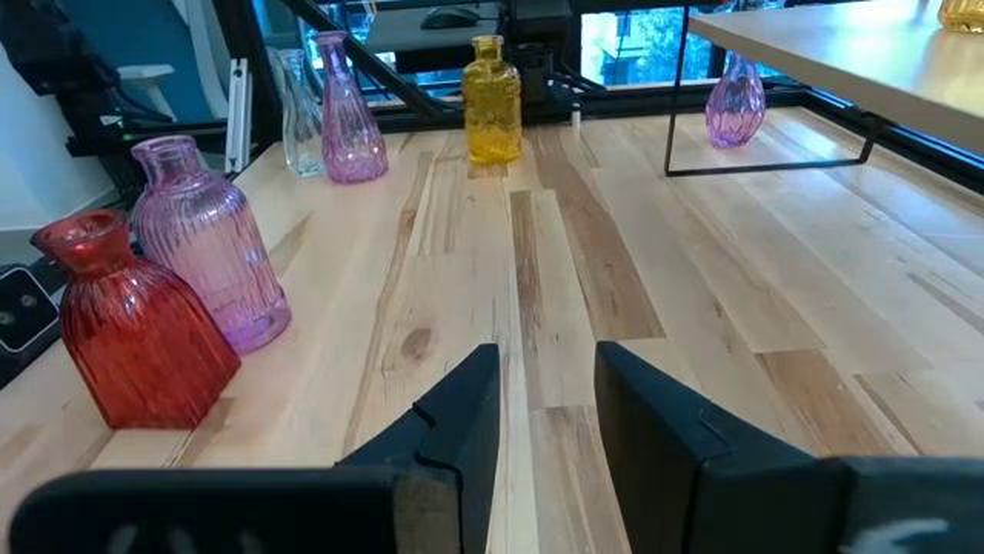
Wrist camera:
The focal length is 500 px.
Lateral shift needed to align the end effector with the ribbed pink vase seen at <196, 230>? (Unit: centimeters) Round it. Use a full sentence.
The lateral shift required before the jaws line up with the ribbed pink vase seen at <196, 230> is 18 cm left.
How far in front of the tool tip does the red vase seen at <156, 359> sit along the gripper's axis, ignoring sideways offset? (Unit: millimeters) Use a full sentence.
Along the tool axis, the red vase seen at <156, 359> sits beyond the tool tip by 124 mm.
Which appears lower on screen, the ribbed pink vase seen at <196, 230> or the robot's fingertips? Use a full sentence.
In the photo, the robot's fingertips appear lower than the ribbed pink vase seen at <196, 230>.
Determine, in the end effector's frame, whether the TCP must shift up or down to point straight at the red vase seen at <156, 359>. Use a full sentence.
For pointing at the red vase seen at <156, 359>, the required vertical shift in the end effector's frame is down.
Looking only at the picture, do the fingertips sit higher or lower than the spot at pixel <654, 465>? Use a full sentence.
In the picture, the fingertips appear higher than the spot at pixel <654, 465>.
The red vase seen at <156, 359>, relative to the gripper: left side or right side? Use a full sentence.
Relative to the gripper, the red vase seen at <156, 359> is on the left.
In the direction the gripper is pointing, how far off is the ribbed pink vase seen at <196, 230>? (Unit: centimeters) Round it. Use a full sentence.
Along the gripper's pointing direction, the ribbed pink vase seen at <196, 230> lies ahead of the fingertips by 17 cm.
